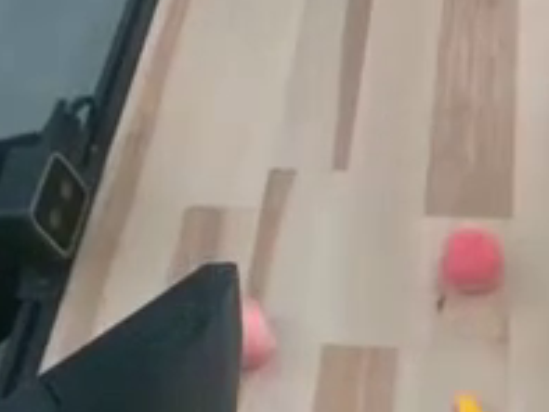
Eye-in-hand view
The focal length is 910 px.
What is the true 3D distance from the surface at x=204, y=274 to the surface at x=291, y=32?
46.8 centimetres
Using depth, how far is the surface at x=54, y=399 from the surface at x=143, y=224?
43.5 centimetres
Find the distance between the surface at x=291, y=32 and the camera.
55.8 centimetres
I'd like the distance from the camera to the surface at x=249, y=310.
43.8 centimetres
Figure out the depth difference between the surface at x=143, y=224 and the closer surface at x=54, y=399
43.2 centimetres
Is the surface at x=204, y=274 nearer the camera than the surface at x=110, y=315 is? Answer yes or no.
yes
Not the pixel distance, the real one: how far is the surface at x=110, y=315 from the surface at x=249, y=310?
8.4 centimetres
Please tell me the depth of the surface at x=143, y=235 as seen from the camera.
50.1 centimetres
